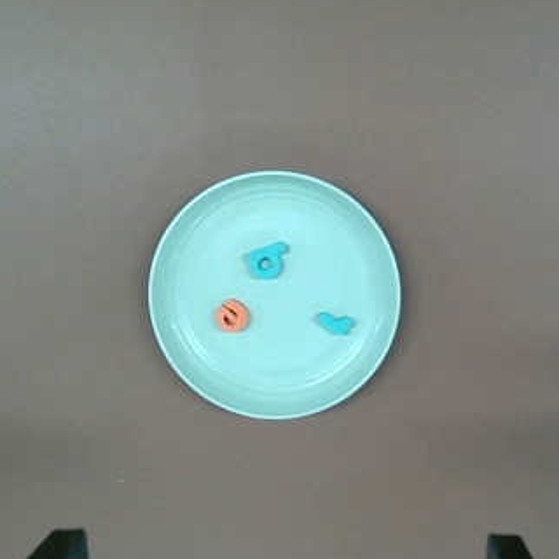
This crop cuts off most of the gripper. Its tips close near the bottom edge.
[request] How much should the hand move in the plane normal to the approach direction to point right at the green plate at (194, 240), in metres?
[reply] It's 0.100 metres left and 0.066 metres up in the gripper's frame.
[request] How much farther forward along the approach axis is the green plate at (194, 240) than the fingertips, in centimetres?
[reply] 38.8 centimetres or so.
